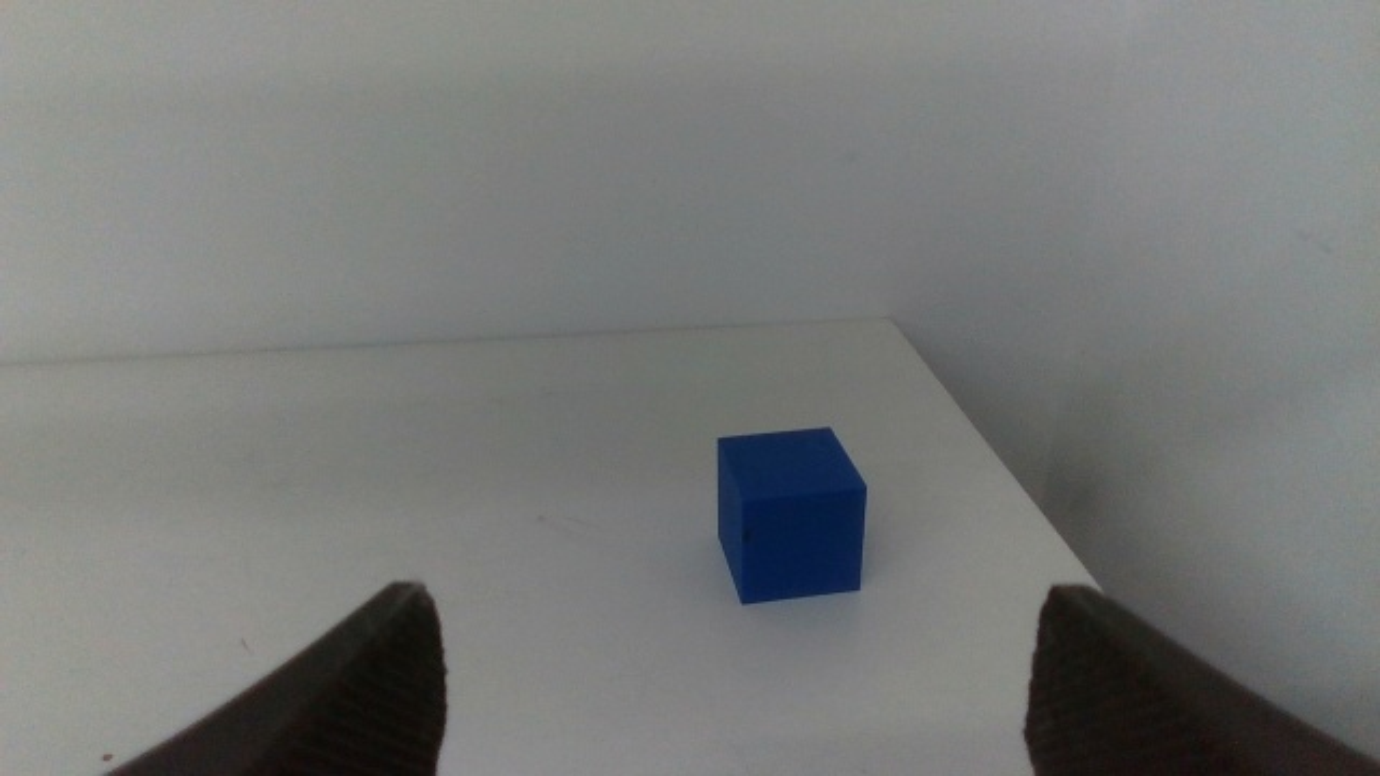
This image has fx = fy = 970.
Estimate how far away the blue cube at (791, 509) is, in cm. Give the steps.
Actual size: about 6.9 cm
Endpoints: (785, 431), (799, 597)
Size in the image = sqrt((799 - 785)^2 + (597 - 431)^2) = 167 px
Depth = focal length * actual size / size in the image = 970 * 6.9 / 167 = 40.1 cm
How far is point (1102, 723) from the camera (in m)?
0.101
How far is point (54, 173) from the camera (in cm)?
58.3
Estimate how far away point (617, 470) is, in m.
0.498
